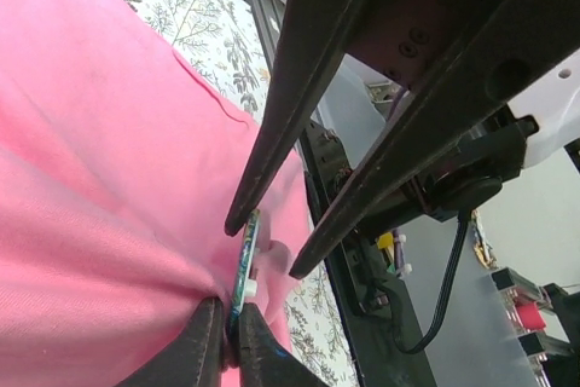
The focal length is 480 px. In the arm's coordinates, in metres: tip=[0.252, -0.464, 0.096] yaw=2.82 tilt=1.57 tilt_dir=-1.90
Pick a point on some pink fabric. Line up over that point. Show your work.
Pink fabric: at (100, 139)
Going straight down, the gripper lands at: (230, 309)
Offset right in the image ≈ -0.032 m
Offset up in the image ≈ 0.119 m
Image right, in the arm's axes = (cos(yaw), sin(yaw)) = (cos(2.82), sin(2.82)) = (-0.949, 0.316)
Image up, in the arm's axes = (-sin(yaw), cos(yaw)) = (-0.316, -0.949)
Move = offset right · image right + offset up · image up = -0.032 · (-0.949, 0.316) + 0.119 · (-0.316, -0.949) = (-0.007, -0.123) m
Goal = tip + move = (0.252, -0.464) + (-0.007, -0.123) = (0.245, -0.587) m
Length of the move = √((-0.007)² + (-0.123)²) = 0.123 m
Lined up already (within 0.02 m)? 0.123 ≥ 0.02, so no
